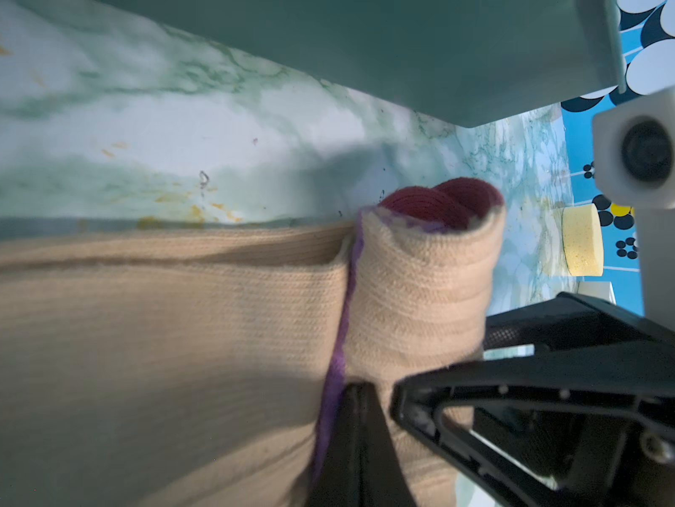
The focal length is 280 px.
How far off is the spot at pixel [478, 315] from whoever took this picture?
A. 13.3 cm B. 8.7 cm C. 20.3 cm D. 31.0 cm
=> B
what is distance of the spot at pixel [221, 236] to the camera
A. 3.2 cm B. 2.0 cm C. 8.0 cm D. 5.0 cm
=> C
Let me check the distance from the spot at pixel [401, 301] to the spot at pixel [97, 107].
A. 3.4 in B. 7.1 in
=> A
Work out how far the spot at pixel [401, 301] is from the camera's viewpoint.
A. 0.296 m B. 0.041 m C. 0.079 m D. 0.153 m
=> C
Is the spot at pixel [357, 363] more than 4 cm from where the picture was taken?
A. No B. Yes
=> B
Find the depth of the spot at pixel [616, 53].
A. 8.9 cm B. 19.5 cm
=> A
